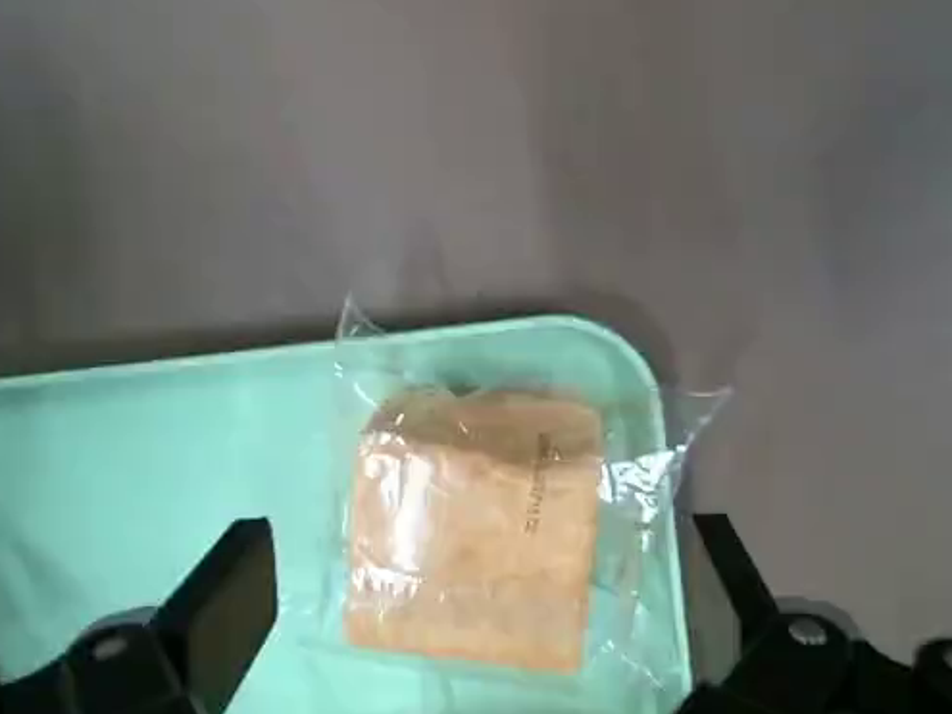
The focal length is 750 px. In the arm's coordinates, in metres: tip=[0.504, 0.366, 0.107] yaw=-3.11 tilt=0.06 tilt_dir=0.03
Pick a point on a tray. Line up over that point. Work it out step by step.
Tray: pixel (72, 491)
Going straight down, the gripper lands at: (516, 413)
Error right in the image ≈ -0.164 m
Error up in the image ≈ -0.040 m
Image right, in the arm's axes = (cos(yaw), sin(yaw)) = (cos(-3.11), sin(-3.11)) = (-1.000, -0.032)
Image up, in the arm's axes = (-sin(yaw), cos(yaw)) = (0.032, -1.000)
Move = error right * image right + error up * image up = -0.164 * (-1.000, -0.032) + (-0.040) * (0.032, -1.000) = (0.163, 0.045) m
Goal = tip + move = (0.504, 0.366) + (0.163, 0.045) = (0.667, 0.411) m
Length of the move = sqrt(0.163^2 + 0.045^2) = 0.169 m
Lined up already (within 0.02 m)? 0.169 >= 0.02, so no
